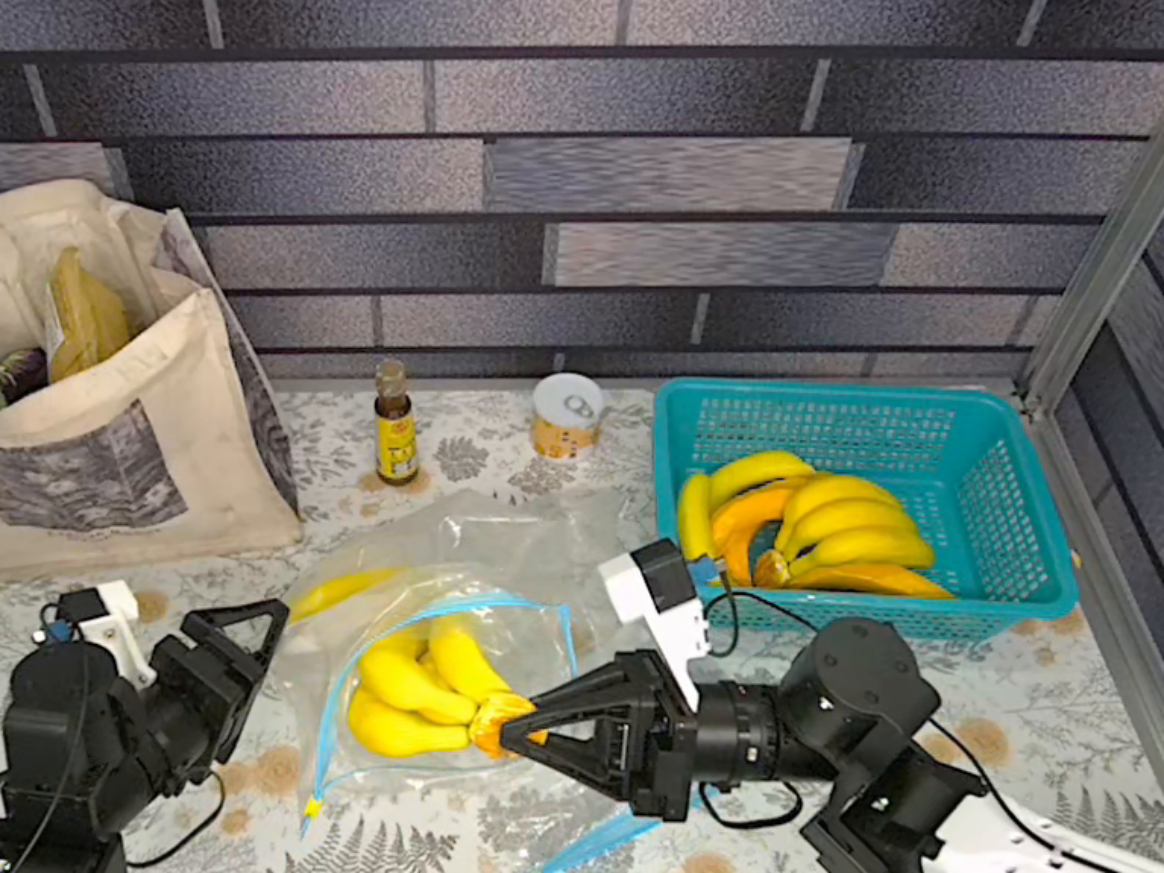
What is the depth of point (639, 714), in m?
0.62
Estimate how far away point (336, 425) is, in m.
1.20
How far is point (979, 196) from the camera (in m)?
1.09
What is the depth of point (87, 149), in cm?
104.2
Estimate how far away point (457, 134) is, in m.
1.04
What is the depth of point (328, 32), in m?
0.96
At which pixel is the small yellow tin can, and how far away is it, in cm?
(565, 406), 113.7 cm
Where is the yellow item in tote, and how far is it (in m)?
(96, 318), 0.969 m
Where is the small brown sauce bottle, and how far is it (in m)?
(396, 412), 1.075 m
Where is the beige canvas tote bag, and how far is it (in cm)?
(55, 381), 85.1 cm
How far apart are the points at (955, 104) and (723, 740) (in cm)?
70.8
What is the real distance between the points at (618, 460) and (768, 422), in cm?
19.3
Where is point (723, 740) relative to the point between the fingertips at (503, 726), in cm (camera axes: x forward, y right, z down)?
-1.8, 12.4, 0.4
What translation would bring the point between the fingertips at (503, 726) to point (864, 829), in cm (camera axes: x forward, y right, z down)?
-3.9, 19.7, 4.8
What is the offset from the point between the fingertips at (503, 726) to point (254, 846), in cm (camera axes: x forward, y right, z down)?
26.2, -19.5, 15.6
